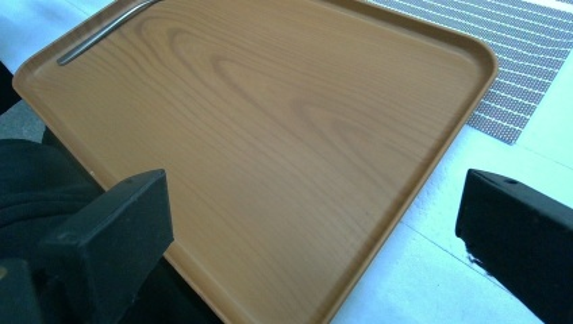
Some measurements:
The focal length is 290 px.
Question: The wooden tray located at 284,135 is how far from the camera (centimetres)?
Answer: The camera is 22.1 cm from the wooden tray located at 284,135.

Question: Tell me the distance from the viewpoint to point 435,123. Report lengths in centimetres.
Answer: The depth is 20.8 cm.

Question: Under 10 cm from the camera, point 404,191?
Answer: no

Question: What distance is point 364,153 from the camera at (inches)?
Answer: Roughly 8.1 in.

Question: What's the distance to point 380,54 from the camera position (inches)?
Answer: About 9.7 in from the camera.

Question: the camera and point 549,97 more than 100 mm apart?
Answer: yes

